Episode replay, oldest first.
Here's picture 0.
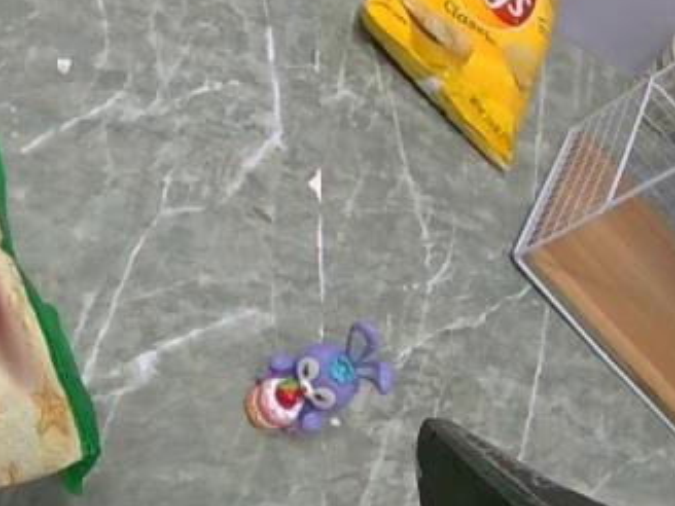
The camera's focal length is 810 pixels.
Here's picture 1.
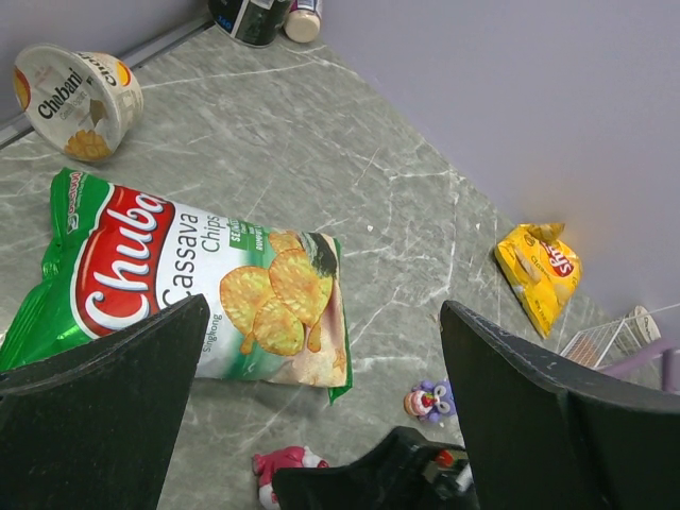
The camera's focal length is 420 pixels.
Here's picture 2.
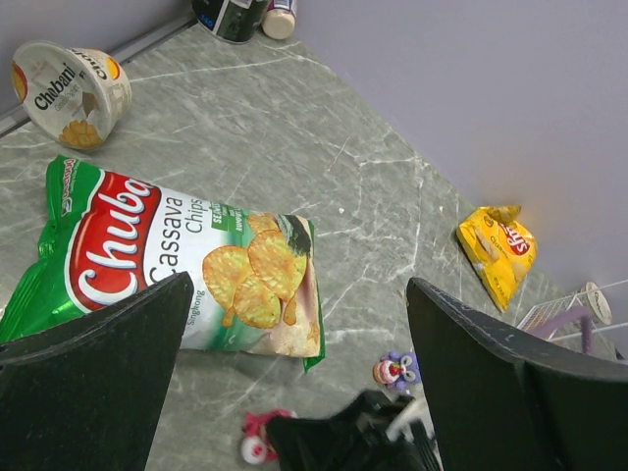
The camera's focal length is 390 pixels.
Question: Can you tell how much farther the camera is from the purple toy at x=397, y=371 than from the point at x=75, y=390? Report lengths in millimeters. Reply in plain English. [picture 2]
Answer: The purple toy at x=397, y=371 sits 374 millimetres further back.

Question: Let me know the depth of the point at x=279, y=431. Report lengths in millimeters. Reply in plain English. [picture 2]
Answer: It's roughly 314 millimetres from the lens.

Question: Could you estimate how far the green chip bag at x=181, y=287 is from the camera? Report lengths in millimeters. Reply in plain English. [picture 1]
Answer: It's roughly 288 millimetres from the lens.

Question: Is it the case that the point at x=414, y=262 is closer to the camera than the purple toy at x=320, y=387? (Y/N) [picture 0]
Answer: N

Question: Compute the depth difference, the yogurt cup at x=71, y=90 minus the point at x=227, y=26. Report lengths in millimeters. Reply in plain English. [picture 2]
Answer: Just about -206 millimetres.

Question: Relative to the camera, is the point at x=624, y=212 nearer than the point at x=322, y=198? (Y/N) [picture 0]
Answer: N

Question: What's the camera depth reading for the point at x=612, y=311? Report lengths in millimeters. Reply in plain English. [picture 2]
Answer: The camera is 863 millimetres from the point at x=612, y=311.

